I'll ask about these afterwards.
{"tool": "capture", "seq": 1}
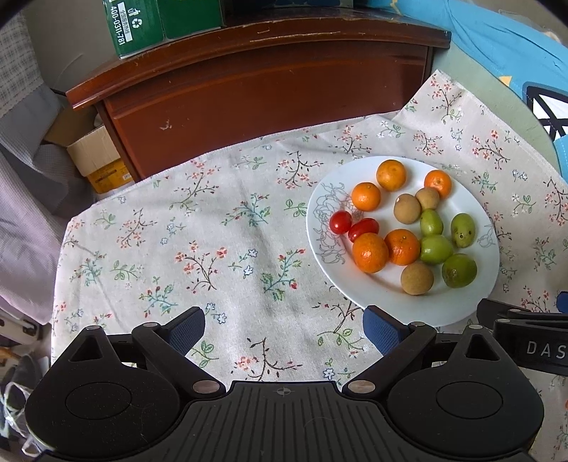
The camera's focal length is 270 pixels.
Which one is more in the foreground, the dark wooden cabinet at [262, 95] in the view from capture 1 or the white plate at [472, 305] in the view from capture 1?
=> white plate
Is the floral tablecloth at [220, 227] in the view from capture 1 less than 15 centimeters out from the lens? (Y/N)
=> N
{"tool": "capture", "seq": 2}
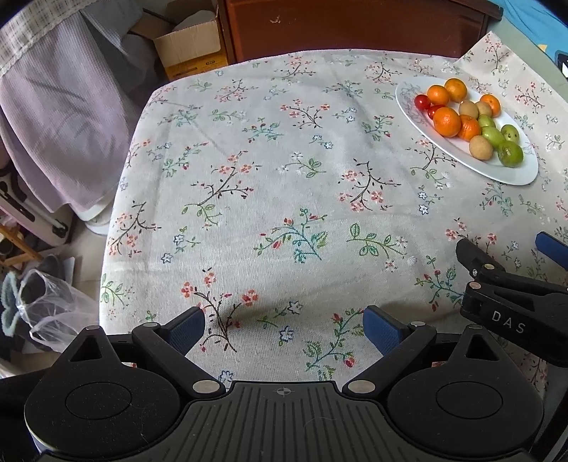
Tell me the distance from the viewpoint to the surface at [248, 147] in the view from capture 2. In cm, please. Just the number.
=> 23.9
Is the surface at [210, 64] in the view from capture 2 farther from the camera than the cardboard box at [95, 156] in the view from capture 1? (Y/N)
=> Y
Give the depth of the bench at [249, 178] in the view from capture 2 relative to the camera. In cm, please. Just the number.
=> 22.1
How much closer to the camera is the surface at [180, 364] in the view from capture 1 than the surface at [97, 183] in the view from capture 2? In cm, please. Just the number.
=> 37.0
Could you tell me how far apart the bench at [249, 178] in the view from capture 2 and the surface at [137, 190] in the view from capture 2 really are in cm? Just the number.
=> 11.0
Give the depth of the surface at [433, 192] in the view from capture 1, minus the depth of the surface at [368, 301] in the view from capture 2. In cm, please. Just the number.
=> 7.0
